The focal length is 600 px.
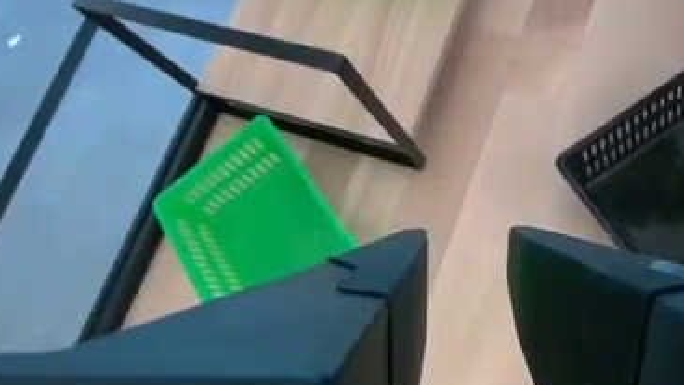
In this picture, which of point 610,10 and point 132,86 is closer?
point 610,10

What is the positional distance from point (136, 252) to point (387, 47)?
0.878 feet

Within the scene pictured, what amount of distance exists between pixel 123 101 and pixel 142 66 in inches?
4.26

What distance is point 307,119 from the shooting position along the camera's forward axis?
1.529ft

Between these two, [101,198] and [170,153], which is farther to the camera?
[101,198]

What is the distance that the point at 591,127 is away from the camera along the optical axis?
0.427 metres

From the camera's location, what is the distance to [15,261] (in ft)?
5.298

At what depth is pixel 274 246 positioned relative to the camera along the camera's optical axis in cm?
48.9

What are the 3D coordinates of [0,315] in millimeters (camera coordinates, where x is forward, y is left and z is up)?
(1579, 827, -296)

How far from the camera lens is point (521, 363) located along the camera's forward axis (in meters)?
0.402

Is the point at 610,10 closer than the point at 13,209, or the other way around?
the point at 610,10

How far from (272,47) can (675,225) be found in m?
0.288

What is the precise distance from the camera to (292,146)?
51.4cm

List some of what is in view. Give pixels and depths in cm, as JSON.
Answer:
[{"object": "tilted green basket", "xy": [246, 212], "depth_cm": 50.7}]

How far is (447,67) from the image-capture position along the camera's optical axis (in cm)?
48.4

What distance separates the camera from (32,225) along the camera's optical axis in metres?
1.630

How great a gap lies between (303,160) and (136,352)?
1.507ft

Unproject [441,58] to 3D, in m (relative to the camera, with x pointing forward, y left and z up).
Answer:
(0.440, -0.075, 0.100)
